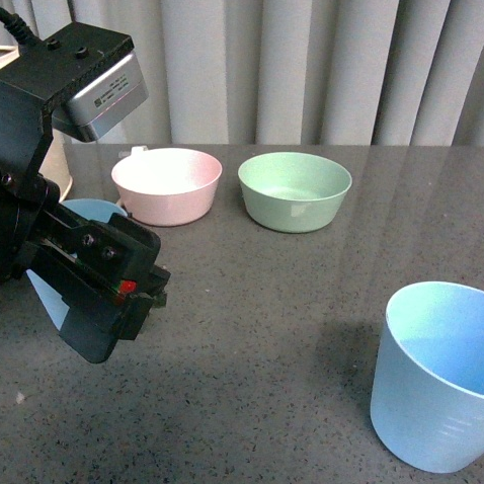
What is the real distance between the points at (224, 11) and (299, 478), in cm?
52.8
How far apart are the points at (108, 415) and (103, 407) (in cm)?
0.7
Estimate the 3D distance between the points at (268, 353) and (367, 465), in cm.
9.0
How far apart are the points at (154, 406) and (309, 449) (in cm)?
9.6
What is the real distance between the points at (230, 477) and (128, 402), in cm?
7.7
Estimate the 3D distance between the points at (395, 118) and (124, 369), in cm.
53.8
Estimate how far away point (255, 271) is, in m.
0.361
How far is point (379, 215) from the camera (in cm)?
44.9
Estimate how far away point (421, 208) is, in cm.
45.9
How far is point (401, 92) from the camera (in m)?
0.565
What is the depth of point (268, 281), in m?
0.350
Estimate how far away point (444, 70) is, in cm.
53.3
